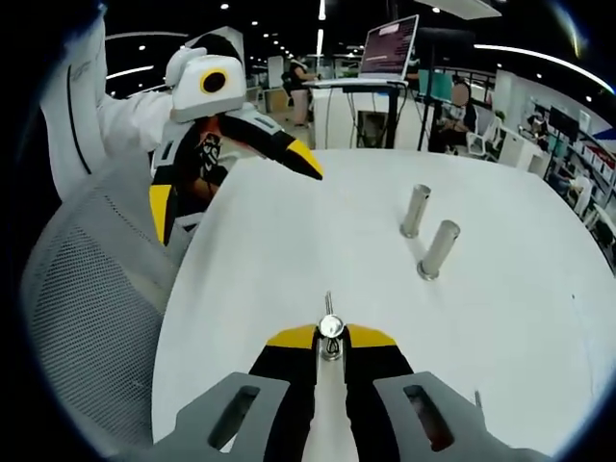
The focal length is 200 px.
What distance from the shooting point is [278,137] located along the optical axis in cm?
19.0

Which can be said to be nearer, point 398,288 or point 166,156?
point 166,156

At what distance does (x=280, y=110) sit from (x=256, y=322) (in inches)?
201.63

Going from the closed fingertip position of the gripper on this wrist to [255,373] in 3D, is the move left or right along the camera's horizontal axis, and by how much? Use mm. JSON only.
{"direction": "left", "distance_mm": 28}

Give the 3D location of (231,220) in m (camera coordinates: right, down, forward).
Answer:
(-0.126, -0.021, 0.267)

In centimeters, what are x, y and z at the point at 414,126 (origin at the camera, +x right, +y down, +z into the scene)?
(87.9, -103.0, 158.8)

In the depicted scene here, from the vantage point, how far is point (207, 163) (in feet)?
2.131

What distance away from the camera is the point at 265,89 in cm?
378.9

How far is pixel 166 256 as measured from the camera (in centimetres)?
20.6

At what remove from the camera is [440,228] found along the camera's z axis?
0.524 feet

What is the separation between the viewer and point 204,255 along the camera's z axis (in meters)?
0.221

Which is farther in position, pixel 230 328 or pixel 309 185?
pixel 309 185

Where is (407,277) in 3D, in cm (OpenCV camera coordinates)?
(8.8, 4.3, 19.3)

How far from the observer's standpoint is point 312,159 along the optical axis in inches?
7.71

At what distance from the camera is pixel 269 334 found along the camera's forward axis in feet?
0.510

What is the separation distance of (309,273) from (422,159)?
0.398 m

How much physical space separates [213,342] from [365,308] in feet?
0.464

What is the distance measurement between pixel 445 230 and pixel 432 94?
1726 mm

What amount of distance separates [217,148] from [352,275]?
787mm

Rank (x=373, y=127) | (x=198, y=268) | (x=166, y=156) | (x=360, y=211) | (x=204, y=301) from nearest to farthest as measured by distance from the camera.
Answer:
(x=166, y=156), (x=204, y=301), (x=198, y=268), (x=360, y=211), (x=373, y=127)

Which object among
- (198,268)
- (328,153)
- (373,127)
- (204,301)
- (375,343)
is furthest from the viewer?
(373,127)

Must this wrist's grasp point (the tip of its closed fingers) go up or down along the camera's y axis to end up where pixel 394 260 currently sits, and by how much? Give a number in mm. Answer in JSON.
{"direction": "up", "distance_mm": 35}

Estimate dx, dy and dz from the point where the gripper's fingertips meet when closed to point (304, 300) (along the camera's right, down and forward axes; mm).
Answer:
(-19, -2, 54)

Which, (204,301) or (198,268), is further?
(198,268)

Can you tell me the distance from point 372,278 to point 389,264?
27mm

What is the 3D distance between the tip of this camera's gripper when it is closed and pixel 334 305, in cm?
5.1

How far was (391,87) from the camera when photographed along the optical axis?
42.8 centimetres
